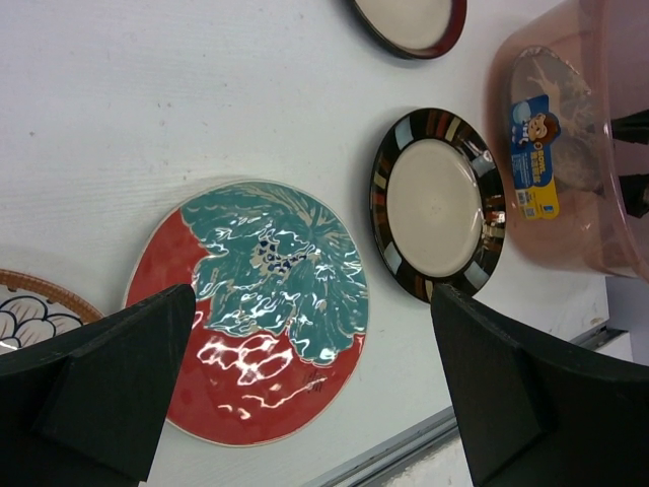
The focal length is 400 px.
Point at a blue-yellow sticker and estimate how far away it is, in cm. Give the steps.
Pixel: (534, 124)
Endpoints: (534, 99), (538, 218)
Size in the image = √((538 - 534)² + (218 - 99)²) = 119 px
Actual size ≈ 14.0 cm
Depth = focal length · actual size / size in the image = 400 · 14.0 / 119 = 47.1 cm
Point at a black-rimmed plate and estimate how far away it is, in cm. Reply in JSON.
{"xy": [436, 185], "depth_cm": 46.5}
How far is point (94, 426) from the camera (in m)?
0.086
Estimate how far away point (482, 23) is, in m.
0.538
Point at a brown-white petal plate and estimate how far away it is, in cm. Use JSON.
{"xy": [39, 309], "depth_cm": 24.5}
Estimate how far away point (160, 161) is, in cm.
30.3
